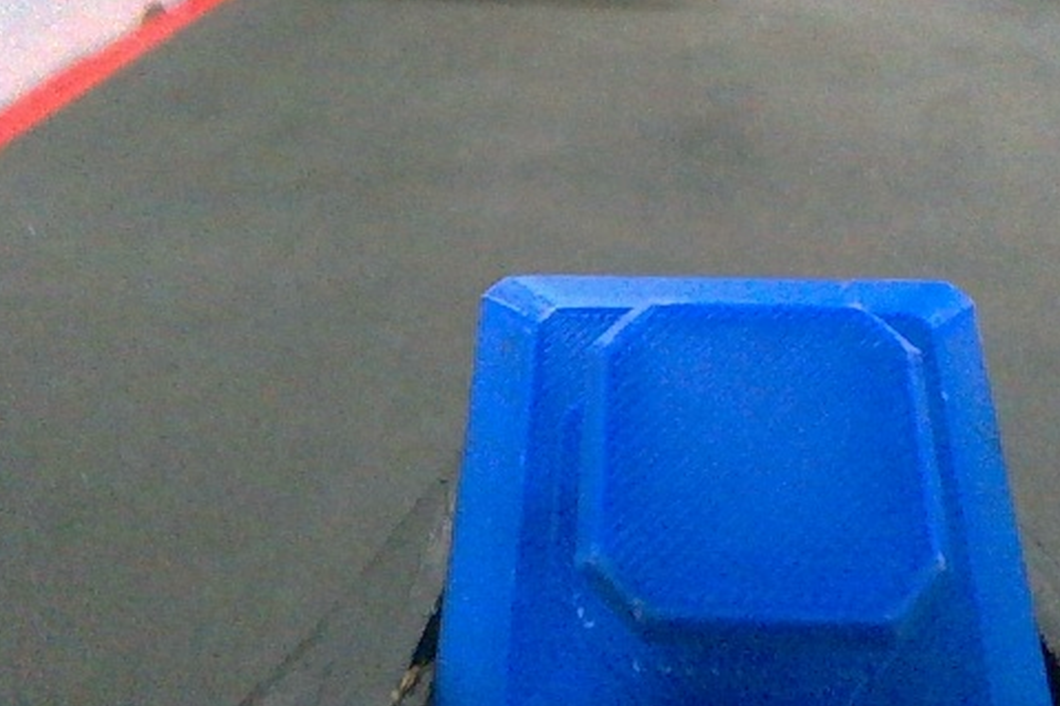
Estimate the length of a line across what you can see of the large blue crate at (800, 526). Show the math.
True size ≈ 4.3 cm
Edge pixels: (456, 526), (1014, 526)
Size in pixels = 1014 - 456 = 558 px
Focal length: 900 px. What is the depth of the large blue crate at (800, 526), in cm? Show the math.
Distance from the camera = focal length · true size / size in pixels = 900 · 4.3 / 558 = 6.9 cm
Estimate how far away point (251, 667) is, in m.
0.312
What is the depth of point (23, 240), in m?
0.545
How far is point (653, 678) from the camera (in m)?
0.064
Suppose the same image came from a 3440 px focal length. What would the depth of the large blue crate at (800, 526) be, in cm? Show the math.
Distance from the camera = focal length · true size / size in pixels = 3440 · 4.3 / 558 = 26.5 cm
